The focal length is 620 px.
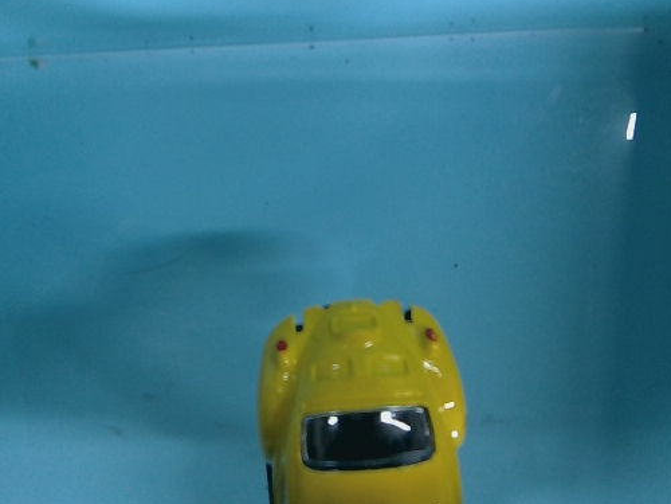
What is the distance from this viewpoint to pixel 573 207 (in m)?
0.194

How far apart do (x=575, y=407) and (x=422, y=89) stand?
0.385ft

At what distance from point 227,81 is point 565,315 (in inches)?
5.12

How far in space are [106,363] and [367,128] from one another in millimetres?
118

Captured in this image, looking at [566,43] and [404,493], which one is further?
[566,43]

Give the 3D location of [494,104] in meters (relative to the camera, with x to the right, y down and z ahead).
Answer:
(0.048, -0.044, 0.186)

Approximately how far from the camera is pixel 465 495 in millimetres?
223

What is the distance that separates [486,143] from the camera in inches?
7.46

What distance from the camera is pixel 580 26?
0.179 meters

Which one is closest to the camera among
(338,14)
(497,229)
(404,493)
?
(404,493)

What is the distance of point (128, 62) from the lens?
0.184 m

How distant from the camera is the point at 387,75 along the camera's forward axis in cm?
18.4

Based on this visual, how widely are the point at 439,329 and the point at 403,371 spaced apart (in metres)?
0.016

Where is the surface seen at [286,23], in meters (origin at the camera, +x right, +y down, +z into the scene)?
(-0.014, -0.067, 0.178)

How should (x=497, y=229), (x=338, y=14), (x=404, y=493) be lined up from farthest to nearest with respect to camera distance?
(x=497, y=229)
(x=338, y=14)
(x=404, y=493)

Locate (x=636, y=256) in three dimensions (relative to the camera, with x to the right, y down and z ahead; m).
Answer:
(0.094, 0.001, 0.198)

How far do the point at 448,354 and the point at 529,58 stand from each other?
0.097 metres

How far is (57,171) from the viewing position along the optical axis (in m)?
0.194

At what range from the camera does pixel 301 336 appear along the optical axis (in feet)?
0.450

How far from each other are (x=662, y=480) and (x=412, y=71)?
163 mm

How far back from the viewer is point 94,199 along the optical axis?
196mm

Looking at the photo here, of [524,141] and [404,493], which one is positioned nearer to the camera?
[404,493]
